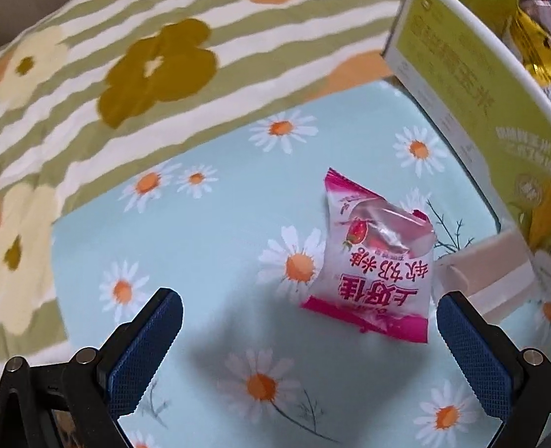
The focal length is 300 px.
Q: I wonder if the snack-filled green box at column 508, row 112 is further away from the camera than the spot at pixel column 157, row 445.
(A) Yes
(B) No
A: (B)
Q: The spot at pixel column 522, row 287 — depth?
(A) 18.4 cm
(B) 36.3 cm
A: (A)
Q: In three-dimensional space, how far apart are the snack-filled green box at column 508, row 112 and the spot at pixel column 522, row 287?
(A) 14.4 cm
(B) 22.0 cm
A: (A)
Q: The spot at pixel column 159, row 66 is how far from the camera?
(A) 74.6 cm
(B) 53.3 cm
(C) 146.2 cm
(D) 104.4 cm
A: (B)
